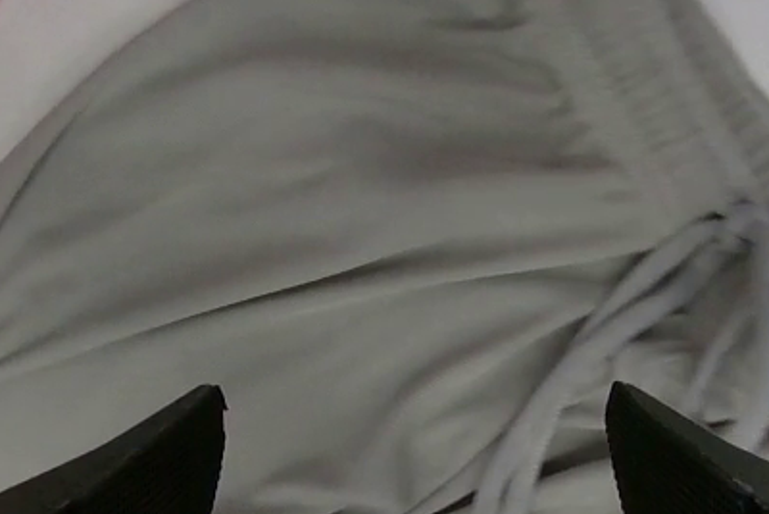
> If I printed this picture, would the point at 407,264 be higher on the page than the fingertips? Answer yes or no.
Yes.
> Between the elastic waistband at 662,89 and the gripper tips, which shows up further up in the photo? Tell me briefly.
The elastic waistband at 662,89 is further up in the photo.
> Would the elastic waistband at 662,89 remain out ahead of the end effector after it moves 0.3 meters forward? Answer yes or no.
No
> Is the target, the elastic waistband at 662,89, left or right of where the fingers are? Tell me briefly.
Right.
